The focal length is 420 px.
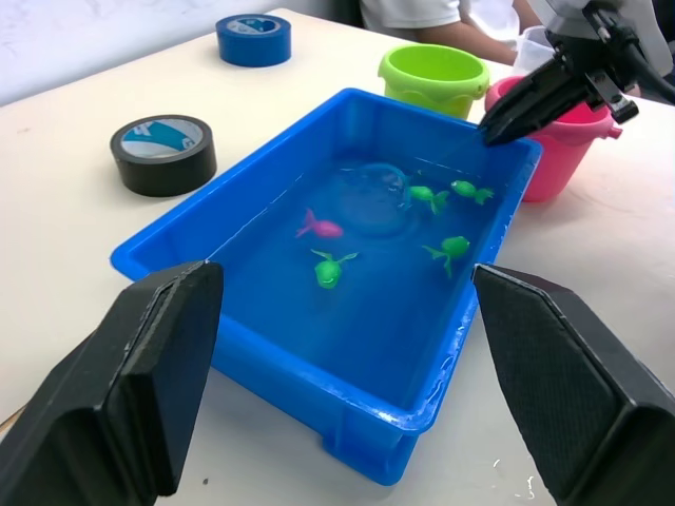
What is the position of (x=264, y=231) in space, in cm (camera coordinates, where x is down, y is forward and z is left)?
(-1.6, 32.7, 5.7)

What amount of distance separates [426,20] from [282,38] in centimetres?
41.1

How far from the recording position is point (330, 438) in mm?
212

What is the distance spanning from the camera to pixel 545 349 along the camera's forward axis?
0.07m

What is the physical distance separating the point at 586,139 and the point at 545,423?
12.91 inches

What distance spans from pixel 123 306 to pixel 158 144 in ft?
1.23

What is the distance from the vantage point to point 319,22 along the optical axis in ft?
2.69

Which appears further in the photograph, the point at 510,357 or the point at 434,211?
the point at 434,211

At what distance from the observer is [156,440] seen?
0.199 ft

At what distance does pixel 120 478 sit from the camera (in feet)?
0.19

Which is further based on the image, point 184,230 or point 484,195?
point 484,195

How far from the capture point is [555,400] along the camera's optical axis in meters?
0.07

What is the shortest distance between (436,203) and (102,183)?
30.5 centimetres

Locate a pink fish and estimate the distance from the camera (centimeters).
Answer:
[320,227], 33.2 centimeters

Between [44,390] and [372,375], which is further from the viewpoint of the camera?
[372,375]

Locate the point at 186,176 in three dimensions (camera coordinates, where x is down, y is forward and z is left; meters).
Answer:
(-0.066, 0.361, 0.131)

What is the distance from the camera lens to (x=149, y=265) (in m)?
0.24

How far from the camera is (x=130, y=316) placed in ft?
0.21
